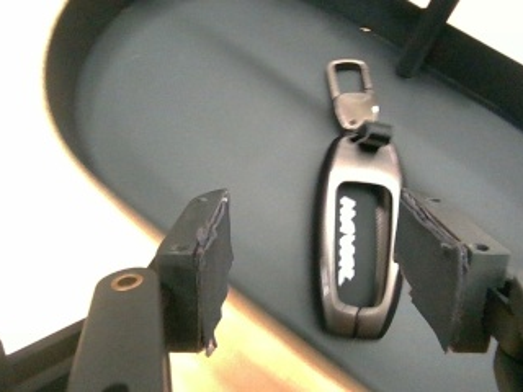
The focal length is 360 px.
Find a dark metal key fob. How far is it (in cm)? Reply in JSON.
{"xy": [362, 177], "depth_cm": 15.8}
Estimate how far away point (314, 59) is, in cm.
19.3
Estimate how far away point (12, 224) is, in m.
0.17
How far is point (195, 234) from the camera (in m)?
0.07
